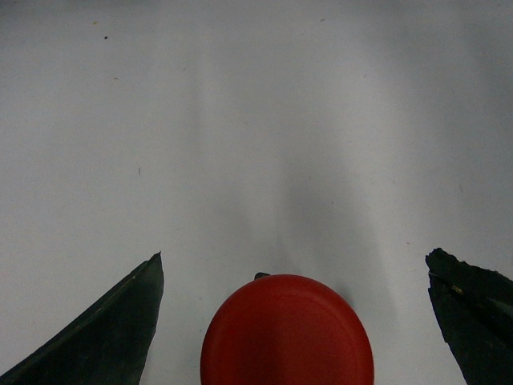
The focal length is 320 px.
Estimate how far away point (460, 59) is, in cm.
18.1
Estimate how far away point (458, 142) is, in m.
0.164
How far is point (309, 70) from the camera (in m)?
0.182
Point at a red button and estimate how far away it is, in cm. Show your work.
Position in the image: (284, 330)
Opposite edges: (208, 330), (364, 330)
Apparent size = 364 - 208 = 156 px
Physical size ≈ 3.8 cm
Distance = focal length · physical size / apparent size = 320 · 3.8 / 156 = 7.8 cm
